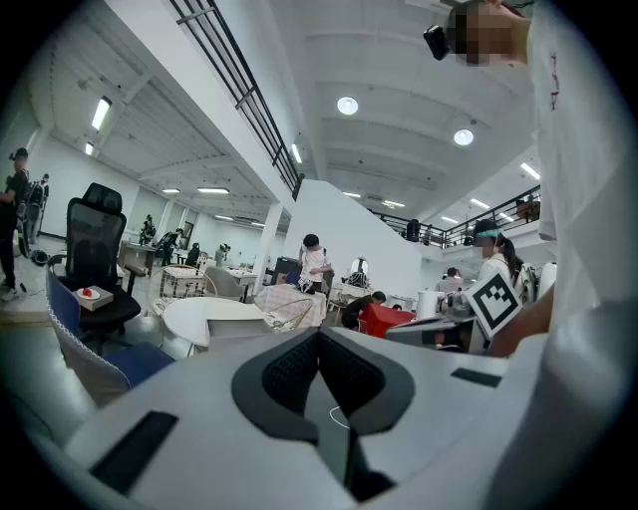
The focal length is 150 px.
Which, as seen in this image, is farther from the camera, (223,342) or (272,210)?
(272,210)

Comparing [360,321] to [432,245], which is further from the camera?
[432,245]

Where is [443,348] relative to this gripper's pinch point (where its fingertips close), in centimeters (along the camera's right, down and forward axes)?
(15.5, 6.8, 3.4)

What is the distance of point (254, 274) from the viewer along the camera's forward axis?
339.5 cm

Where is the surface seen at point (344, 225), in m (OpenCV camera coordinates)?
(0.753, -0.844, 4.220)

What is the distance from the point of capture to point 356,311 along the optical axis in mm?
2264

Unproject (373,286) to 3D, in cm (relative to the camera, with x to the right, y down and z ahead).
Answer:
(149.4, 85.1, 389.3)

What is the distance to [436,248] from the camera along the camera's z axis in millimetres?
5273

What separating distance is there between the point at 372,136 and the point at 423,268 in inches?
233.48

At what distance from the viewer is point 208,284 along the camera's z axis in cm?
123.4

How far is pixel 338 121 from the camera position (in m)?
4.230

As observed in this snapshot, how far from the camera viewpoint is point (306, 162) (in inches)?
251.80

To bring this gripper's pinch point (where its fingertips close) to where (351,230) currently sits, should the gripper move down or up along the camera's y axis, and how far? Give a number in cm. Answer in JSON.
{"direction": "up", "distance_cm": 74.9}

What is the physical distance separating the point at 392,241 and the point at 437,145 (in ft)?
13.373

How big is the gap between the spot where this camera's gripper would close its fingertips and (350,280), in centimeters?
374.8

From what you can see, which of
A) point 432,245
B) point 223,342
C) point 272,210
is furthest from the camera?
point 432,245

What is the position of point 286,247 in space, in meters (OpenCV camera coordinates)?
(-0.910, -0.218, 4.295)

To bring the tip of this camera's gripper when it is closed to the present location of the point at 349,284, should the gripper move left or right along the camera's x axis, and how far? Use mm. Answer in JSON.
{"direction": "right", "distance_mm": 763}

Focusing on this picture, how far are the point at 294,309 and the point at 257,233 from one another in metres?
5.604

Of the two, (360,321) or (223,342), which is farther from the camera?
(360,321)

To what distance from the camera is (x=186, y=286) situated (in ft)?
5.631

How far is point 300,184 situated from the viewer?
461.8 cm

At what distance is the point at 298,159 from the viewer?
6.287 meters

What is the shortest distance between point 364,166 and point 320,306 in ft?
22.095

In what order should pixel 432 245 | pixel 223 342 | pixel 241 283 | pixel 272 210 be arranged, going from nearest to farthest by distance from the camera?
pixel 223 342
pixel 241 283
pixel 272 210
pixel 432 245

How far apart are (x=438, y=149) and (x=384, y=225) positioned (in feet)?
12.536

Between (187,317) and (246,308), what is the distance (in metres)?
0.269
